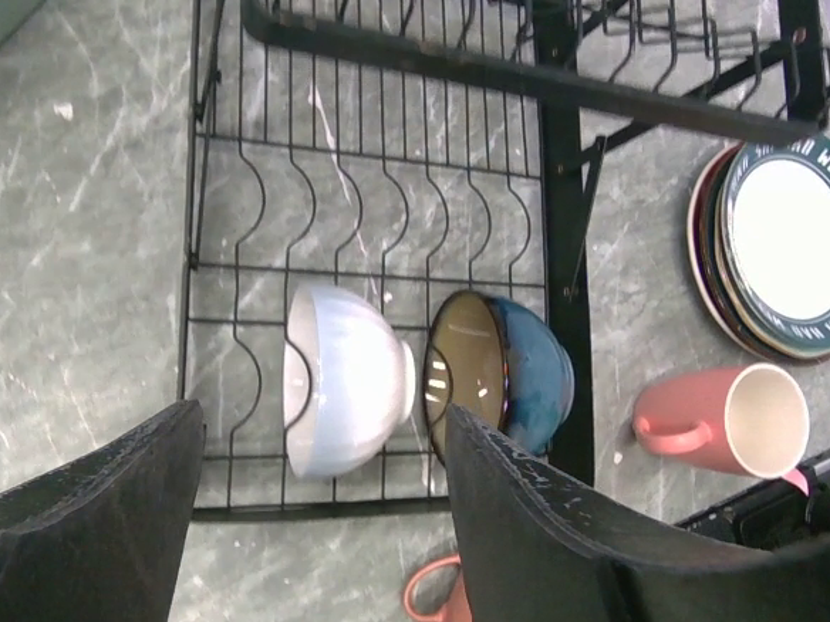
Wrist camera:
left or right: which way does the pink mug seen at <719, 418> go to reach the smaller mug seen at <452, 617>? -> left
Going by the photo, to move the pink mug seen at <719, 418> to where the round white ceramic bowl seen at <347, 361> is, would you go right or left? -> left
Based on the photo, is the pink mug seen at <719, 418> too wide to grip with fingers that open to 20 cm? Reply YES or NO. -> NO
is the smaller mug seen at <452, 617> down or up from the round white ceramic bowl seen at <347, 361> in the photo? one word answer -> down
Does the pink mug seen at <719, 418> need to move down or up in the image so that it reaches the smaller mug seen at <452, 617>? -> down
